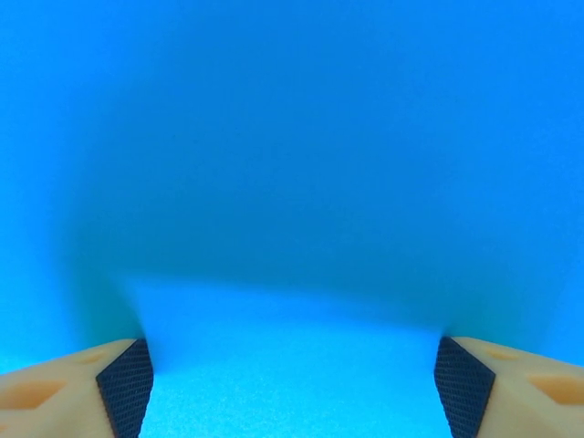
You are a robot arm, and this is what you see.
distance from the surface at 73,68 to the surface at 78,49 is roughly 0.003 meters
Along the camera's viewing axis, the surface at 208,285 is 0.080 meters out.
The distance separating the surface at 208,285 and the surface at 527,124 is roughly 0.071 meters.
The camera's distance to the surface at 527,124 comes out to 0.064 meters.
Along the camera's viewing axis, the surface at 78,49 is 0.060 meters out.
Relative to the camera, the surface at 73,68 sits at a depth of 0.061 meters.
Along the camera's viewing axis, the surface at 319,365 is 0.090 meters out.
